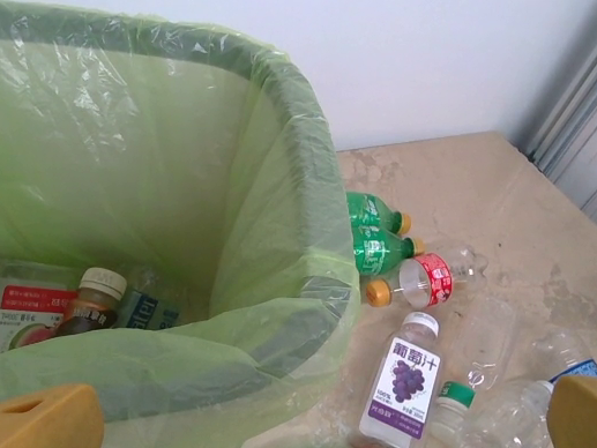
how far away is the spot at (253, 280) from the camera in this shot
I need it in mm. Roughly is fine.
=> 233
how far away is the spot at (551, 368) from the camera in this shot
I need it in mm. Roughly is fine.
=> 504
how far away is the spot at (469, 396) from the camera in this shot
I need it in mm. Roughly is fine.
=> 428
how far away is the spot at (596, 15) from the camera in this shot
I need it in mm. Roughly is fine.
=> 745
how far away is the spot at (276, 124) from the camera in this shot
I need it in mm. Roughly is fine.
=> 257
how far away is the spot at (439, 443) from the camera in this shot
I need it in mm. Roughly is fine.
=> 437
So is the spot at (424, 359) further from the camera than 260 millimetres, would you say? Return a boolean.
=> True
